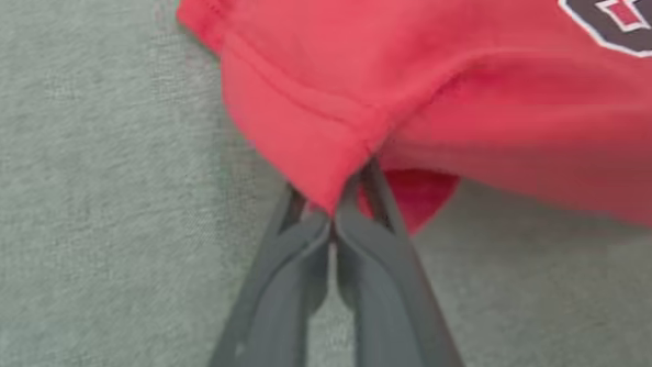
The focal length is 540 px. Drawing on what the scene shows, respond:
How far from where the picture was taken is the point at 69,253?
17.1cm

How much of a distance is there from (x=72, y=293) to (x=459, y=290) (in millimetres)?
122

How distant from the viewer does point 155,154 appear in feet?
0.62

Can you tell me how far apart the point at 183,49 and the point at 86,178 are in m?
0.07

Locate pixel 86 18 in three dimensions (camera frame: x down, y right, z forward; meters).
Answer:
(-0.069, -0.101, 0.217)

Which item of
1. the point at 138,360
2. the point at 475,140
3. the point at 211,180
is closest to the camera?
the point at 475,140

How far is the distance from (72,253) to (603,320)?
0.567ft

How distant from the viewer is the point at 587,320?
177 mm

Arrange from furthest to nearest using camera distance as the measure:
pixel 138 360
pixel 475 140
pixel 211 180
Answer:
pixel 211 180, pixel 138 360, pixel 475 140

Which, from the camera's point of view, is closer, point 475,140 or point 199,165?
point 475,140

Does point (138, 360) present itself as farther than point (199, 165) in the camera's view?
No

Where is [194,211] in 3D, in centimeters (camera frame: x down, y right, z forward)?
(0.9, -4.4, 18.1)

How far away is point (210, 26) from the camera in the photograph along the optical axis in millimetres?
206

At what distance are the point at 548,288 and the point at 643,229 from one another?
46 mm

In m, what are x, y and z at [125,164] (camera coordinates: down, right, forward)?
(-0.007, -0.070, 0.186)

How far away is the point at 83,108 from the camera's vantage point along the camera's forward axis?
19.5 cm

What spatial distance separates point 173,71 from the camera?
0.21m

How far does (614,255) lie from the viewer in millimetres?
188

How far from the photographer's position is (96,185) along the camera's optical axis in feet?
0.60

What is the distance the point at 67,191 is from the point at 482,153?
0.14 meters

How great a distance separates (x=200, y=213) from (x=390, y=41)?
3.69 inches

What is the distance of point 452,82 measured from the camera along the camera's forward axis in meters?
0.12

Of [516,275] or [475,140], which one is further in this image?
[516,275]
